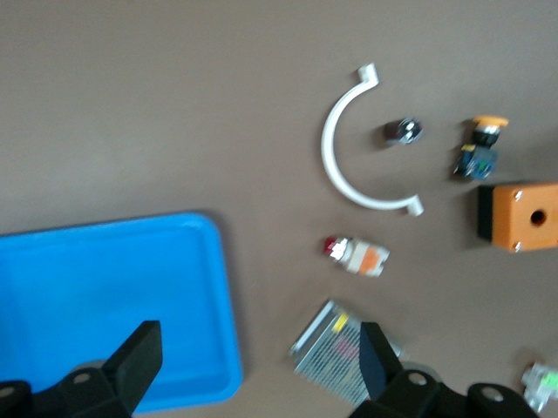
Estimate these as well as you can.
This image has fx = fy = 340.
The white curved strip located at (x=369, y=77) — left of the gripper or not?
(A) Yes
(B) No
B
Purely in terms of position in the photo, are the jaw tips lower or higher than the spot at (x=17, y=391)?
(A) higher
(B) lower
A
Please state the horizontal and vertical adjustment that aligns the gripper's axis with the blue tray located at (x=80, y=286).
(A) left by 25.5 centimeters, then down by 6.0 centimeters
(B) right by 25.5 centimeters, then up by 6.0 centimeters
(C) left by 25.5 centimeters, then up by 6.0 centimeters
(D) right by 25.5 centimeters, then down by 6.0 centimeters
A
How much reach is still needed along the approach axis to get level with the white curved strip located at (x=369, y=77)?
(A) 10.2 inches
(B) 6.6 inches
A
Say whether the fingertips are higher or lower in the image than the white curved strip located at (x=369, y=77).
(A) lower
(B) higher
A
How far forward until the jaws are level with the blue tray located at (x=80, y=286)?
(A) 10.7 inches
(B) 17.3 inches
A
